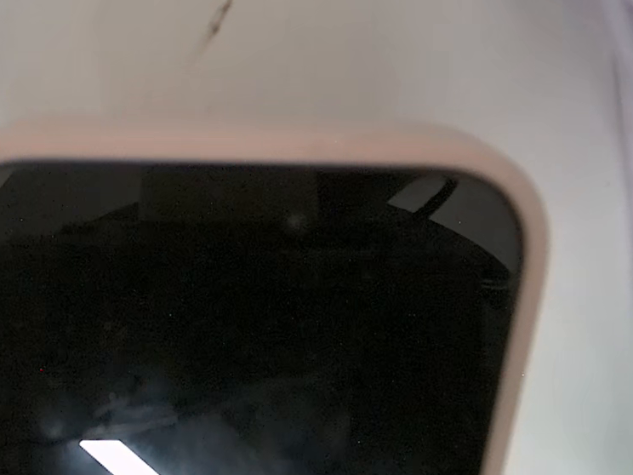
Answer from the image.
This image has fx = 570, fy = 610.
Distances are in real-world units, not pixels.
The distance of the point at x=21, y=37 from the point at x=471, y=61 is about 8 cm.
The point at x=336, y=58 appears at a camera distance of 10 cm.
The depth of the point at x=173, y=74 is 10 cm.
